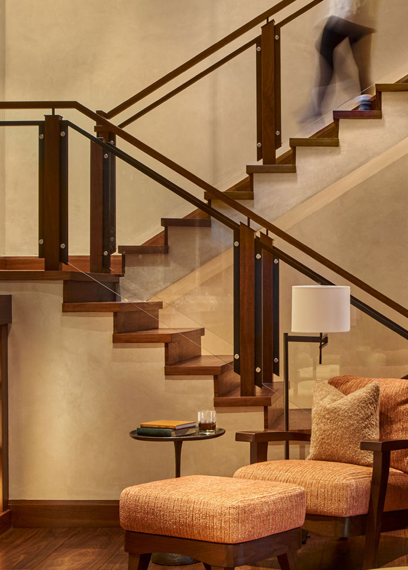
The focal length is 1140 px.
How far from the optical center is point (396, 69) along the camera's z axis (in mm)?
8753

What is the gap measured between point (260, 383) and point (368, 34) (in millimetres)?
3259

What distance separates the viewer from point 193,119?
917 centimetres

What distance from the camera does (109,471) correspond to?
22.5 ft

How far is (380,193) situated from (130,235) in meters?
2.38

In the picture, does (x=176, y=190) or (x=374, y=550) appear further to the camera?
(x=176, y=190)

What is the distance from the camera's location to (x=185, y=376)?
6.73 metres

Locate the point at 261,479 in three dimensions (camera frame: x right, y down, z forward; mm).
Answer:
(281, 944, 5815)

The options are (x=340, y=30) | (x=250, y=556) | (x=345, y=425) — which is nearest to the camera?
(x=250, y=556)

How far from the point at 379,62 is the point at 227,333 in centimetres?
309

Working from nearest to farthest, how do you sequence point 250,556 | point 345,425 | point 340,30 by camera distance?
1. point 250,556
2. point 345,425
3. point 340,30

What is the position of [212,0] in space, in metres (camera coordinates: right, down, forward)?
(0.08, -2.36, 9.30)

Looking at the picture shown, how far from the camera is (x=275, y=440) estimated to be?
6226 mm

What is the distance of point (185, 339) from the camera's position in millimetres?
6753

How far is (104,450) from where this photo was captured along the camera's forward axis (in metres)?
6.85

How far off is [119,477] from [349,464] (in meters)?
1.48

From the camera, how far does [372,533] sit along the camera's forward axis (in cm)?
573

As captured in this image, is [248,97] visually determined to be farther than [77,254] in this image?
Yes

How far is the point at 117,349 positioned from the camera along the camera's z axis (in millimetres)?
6764

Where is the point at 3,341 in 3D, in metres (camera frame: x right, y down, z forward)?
(-1.18, 0.32, 6.76)

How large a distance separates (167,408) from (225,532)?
1.89 meters

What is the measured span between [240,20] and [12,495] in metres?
4.43

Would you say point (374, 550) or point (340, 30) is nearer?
point (374, 550)
